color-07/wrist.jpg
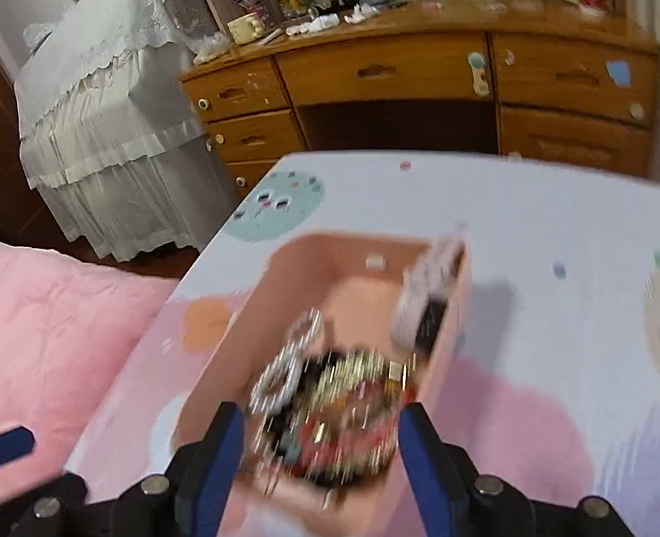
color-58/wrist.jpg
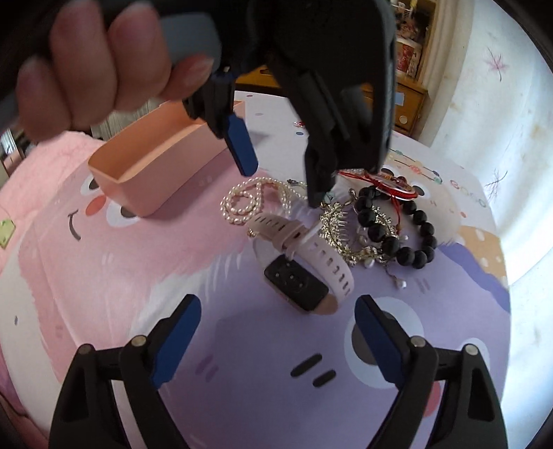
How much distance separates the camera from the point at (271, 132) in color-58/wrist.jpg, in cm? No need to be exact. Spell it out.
Twenty-eight centimetres.
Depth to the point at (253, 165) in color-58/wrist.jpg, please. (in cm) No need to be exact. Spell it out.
Seventeen centimetres.
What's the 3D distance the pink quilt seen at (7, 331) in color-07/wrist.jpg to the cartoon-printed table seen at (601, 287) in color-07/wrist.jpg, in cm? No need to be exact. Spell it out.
One hundred ten centimetres.
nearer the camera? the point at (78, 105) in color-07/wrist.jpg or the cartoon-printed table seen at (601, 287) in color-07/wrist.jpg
The cartoon-printed table seen at (601, 287) in color-07/wrist.jpg.
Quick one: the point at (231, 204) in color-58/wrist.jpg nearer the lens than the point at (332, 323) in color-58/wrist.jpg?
No.
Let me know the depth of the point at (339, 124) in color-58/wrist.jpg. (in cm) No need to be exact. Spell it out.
Nine centimetres.
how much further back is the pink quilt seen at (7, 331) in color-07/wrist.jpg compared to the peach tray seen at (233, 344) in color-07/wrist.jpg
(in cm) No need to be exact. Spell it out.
Forty-six centimetres.
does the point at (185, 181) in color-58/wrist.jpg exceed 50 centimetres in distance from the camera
No.
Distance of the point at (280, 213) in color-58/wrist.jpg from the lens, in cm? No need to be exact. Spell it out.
Nineteen centimetres.
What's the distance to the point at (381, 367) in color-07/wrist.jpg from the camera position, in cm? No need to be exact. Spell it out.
Twenty-one centimetres.
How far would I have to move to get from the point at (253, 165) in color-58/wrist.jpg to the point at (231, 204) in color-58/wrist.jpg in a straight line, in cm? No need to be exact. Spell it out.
Four centimetres.
